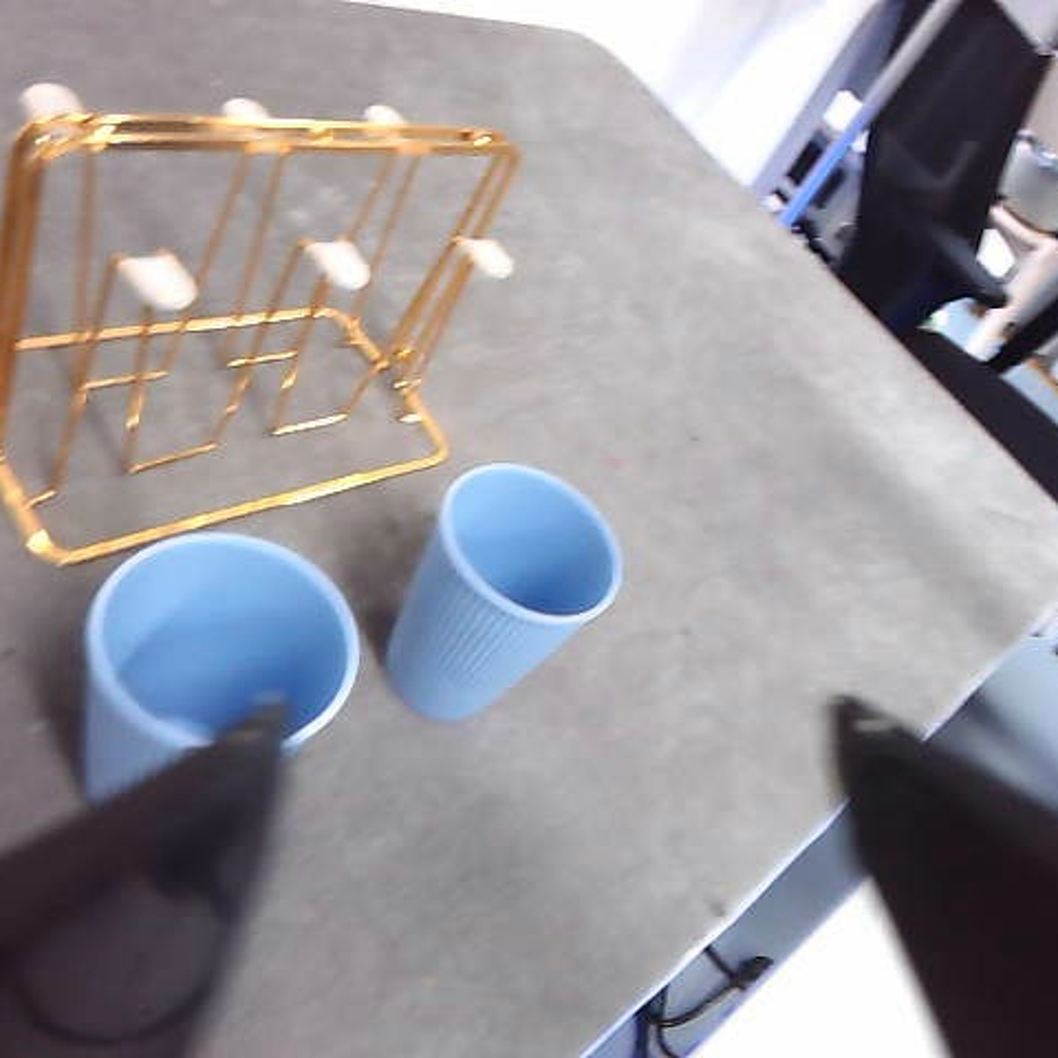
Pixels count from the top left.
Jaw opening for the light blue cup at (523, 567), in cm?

~7.1 cm

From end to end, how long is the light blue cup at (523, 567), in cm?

~12.0 cm

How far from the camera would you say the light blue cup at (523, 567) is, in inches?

~18.4 in

